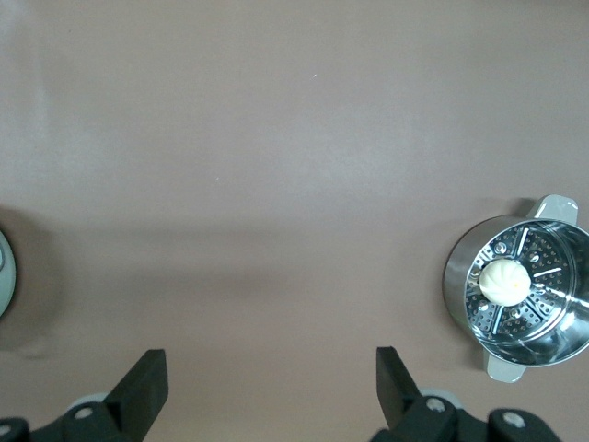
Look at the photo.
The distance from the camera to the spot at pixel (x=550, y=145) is 59.7 centimeters.
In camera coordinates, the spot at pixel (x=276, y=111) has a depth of 58.8 centimeters.
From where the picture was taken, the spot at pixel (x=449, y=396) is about 64.8 centimeters away.
